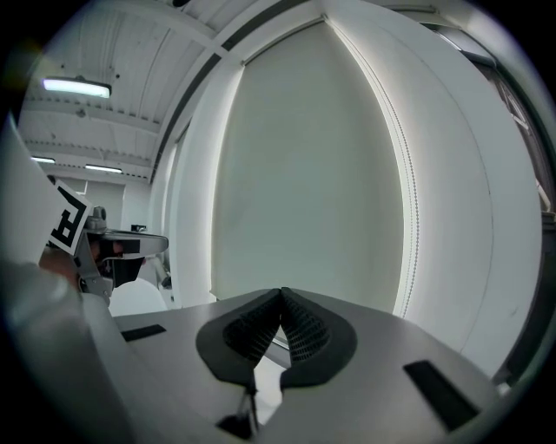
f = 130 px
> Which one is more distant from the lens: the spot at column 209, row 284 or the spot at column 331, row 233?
The spot at column 209, row 284
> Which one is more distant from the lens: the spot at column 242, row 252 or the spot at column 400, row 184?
The spot at column 242, row 252
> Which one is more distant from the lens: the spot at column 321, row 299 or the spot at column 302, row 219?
The spot at column 302, row 219
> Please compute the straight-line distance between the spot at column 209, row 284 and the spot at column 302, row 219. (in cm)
68.7 centimeters
